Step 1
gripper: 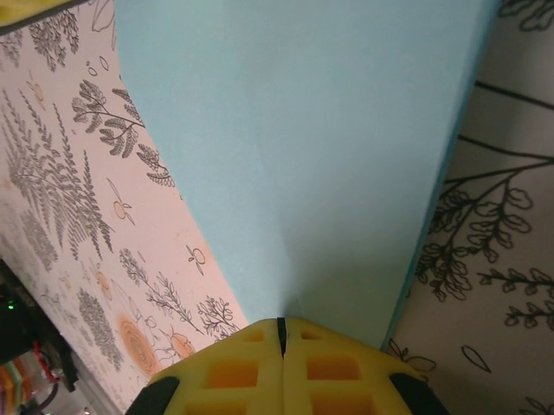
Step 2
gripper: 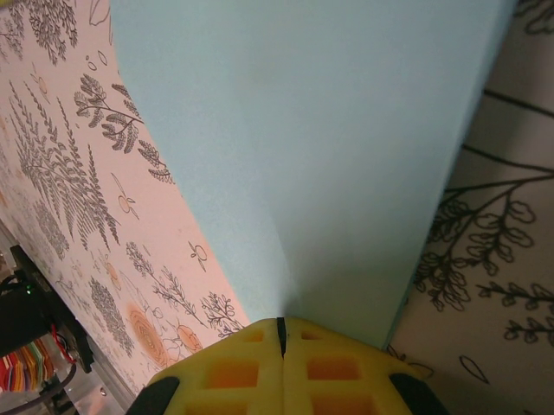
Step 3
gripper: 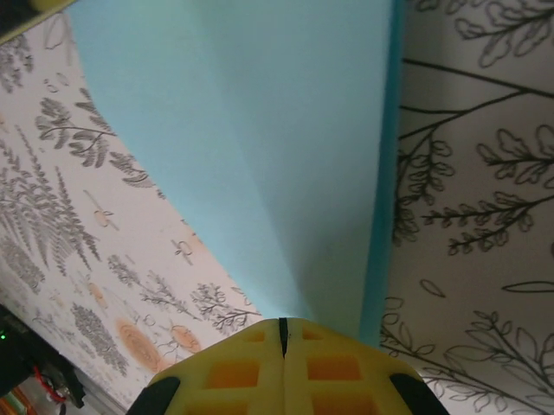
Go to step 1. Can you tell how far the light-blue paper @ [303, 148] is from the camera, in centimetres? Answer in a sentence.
I'd estimate 7.0 cm.
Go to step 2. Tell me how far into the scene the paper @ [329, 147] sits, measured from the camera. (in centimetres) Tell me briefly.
6.3 cm or so.
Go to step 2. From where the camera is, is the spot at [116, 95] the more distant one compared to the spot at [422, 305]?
Yes.
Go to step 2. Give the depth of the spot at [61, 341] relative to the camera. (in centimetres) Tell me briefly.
Approximately 38.4 cm.
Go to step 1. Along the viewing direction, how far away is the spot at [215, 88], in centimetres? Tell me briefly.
8.1 cm or so.
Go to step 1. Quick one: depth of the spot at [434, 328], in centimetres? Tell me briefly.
Roughly 6.5 cm.
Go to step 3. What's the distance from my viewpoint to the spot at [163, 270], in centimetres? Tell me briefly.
Approximately 13.6 cm.
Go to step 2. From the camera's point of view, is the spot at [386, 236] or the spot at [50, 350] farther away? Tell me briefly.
Looks like the spot at [50, 350].
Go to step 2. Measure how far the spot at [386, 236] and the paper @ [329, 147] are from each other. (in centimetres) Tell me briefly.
roughly 1.9 cm
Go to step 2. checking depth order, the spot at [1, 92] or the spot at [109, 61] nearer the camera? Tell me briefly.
The spot at [109, 61], by the look of it.
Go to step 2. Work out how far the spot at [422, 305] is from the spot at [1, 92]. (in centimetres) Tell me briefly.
roughly 26.9 cm
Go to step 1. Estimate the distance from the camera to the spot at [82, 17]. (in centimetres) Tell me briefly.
About 11.1 cm.
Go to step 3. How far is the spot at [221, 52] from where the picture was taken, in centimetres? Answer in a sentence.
The depth is 7.5 cm.
